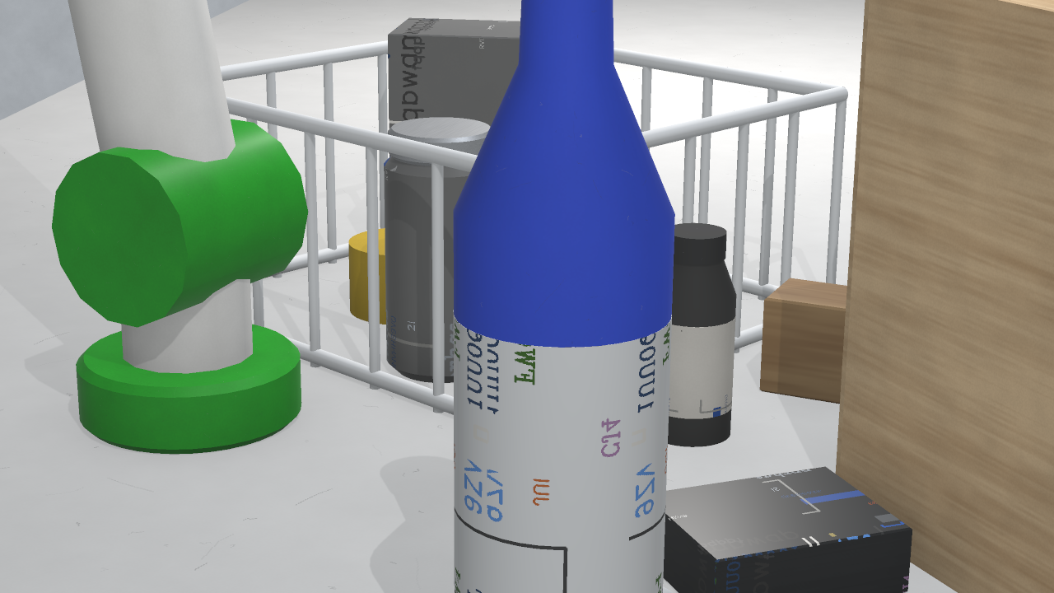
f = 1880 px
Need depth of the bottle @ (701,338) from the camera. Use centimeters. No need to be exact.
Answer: 92
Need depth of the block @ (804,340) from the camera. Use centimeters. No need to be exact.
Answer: 99
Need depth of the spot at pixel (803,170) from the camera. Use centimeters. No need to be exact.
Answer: 150
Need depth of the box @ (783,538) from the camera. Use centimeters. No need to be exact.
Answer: 76
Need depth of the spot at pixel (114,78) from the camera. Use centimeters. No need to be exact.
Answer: 90
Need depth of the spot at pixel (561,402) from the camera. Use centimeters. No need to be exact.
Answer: 62
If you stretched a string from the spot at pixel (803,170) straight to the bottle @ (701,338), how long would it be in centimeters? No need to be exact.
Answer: 61
